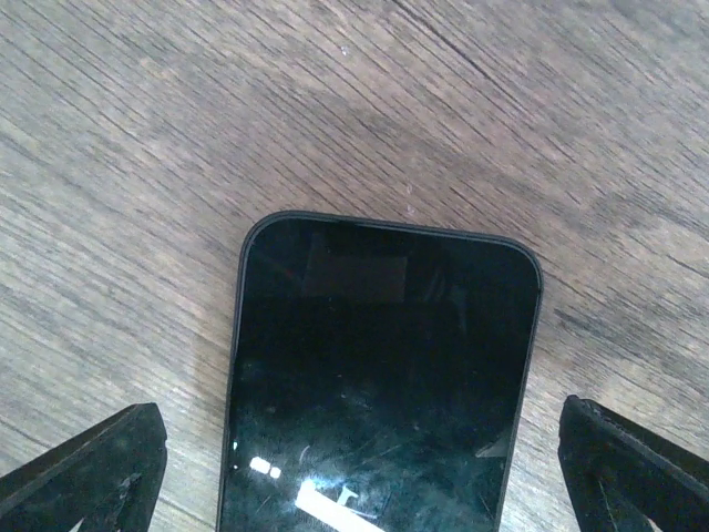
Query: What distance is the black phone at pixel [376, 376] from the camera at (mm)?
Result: 105 millimeters, roughly.
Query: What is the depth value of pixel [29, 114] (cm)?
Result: The camera is 10.3 centimeters from pixel [29, 114].
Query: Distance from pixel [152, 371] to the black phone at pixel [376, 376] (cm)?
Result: Approximately 5.9 centimeters.
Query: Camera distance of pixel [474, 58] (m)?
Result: Close to 0.101 meters.
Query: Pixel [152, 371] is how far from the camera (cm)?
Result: Roughly 11.3 centimeters from the viewpoint.
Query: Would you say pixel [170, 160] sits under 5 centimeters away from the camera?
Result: no
